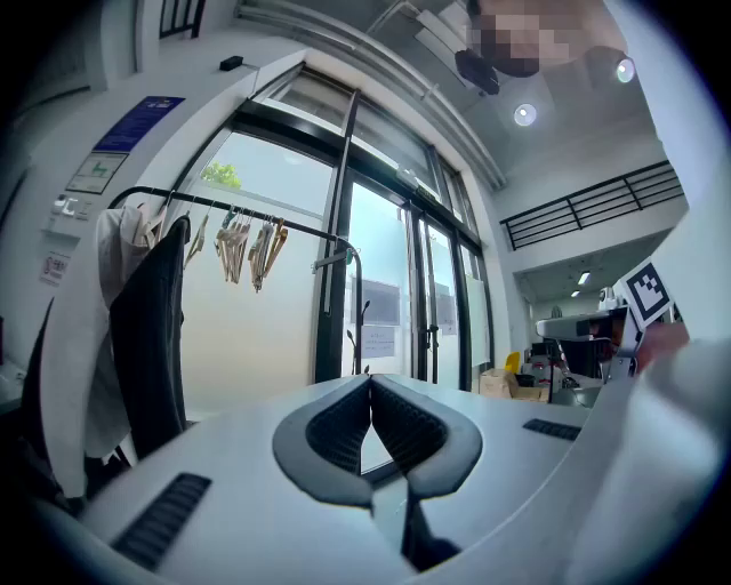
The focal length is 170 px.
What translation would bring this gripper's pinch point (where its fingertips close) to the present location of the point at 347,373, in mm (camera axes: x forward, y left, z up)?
(829, 114, -423)

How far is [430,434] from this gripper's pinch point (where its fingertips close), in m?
0.054

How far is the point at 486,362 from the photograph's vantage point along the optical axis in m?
2.136

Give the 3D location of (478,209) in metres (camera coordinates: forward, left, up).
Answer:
(2.717, -2.087, 1.519)

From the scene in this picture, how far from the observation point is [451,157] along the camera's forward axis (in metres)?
2.767

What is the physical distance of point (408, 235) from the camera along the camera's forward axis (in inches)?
57.70

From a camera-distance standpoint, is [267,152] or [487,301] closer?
[267,152]

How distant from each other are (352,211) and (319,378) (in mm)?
1094

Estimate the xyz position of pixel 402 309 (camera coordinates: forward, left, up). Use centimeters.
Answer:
(128.3, -27.6, -13.8)

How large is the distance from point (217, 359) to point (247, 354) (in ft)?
0.451

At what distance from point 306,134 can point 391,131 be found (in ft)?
6.236

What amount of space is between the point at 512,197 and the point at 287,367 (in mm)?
5226

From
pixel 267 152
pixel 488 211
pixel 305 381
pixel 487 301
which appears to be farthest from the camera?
pixel 488 211

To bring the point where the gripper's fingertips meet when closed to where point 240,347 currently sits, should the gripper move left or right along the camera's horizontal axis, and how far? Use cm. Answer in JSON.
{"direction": "left", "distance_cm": 58.1}

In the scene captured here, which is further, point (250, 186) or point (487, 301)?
point (487, 301)

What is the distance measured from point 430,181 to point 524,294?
3.338 meters

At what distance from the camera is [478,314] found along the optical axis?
2.148m

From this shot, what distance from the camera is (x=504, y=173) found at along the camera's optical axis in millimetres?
3183

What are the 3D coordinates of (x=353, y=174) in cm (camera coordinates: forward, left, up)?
(125.9, 10.4, 96.1)

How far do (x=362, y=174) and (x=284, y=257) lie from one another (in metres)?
1.029

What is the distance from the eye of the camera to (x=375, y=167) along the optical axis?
131.7 centimetres

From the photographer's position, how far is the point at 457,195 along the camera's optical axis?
8.889 feet

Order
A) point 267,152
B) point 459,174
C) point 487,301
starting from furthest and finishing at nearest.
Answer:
point 459,174 > point 487,301 > point 267,152

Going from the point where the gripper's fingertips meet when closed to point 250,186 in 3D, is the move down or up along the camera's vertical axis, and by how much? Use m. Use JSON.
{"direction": "up", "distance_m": 0.680}

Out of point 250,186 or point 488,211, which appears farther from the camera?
point 488,211

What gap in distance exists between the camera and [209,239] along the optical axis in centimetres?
64.5

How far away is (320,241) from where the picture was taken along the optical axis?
0.991 meters
